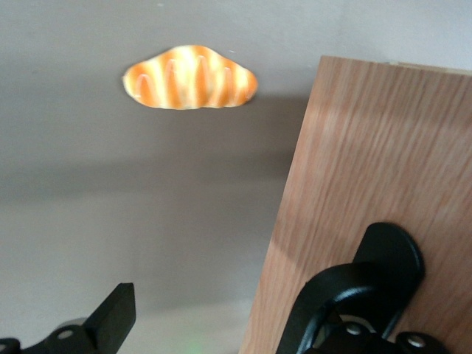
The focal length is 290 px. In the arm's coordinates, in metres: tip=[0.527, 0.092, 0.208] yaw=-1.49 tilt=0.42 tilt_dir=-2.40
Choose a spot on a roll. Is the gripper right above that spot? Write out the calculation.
Roll: at (188, 77)
Spot straight below the gripper: (180, 145)
Offset right in the picture: about 0.013 m
Offset up in the picture: about 0.081 m
Picture right, in the arm's axes = (cos(yaw), sin(yaw)) = (cos(-1.49), sin(-1.49)) = (0.081, -0.997)
Picture up, in the arm's axes = (-sin(yaw), cos(yaw)) = (0.997, 0.081)
Move = offset right * picture right + offset up * picture up = 0.013 * (0.081, -0.997) + 0.081 * (0.997, 0.081) = (0.082, -0.006) m
Target = tip + move = (0.527, 0.092) + (0.082, -0.006) = (0.609, 0.086) m
Distance to move = sqrt(0.082^2 + (-0.006)^2) = 0.082 m
Lined up (within 0.02 m)? 0.082 >= 0.02, so no
